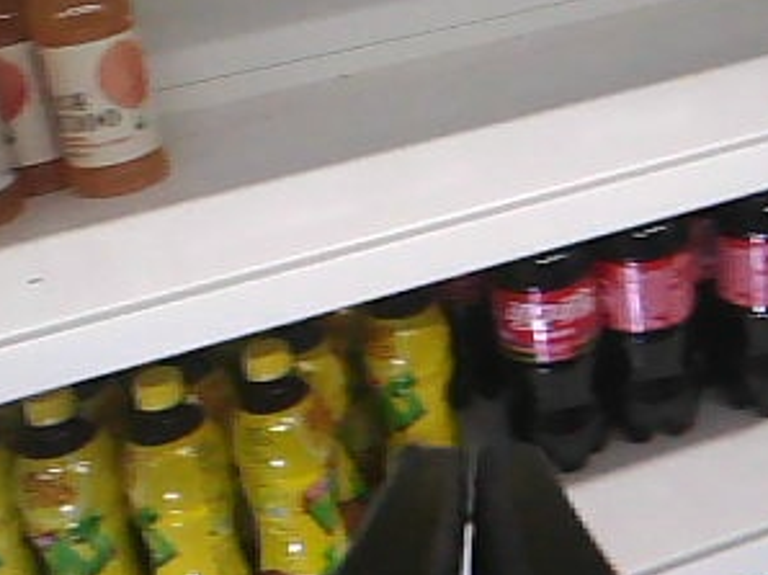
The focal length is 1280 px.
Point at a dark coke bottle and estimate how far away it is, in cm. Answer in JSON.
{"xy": [542, 297], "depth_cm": 93.7}
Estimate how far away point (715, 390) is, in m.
1.07
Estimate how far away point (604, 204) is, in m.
0.76
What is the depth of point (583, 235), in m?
0.76
